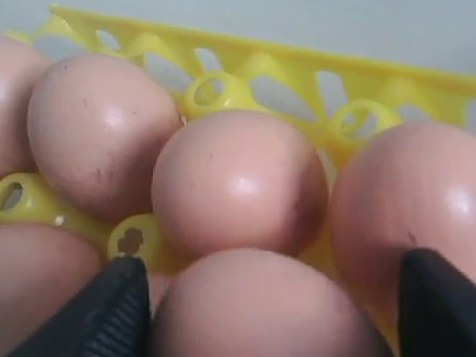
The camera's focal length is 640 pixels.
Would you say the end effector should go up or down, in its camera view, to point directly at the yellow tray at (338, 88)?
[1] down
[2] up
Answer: 2
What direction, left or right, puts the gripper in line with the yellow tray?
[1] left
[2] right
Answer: 2
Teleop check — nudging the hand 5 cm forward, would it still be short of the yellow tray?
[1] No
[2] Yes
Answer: 2
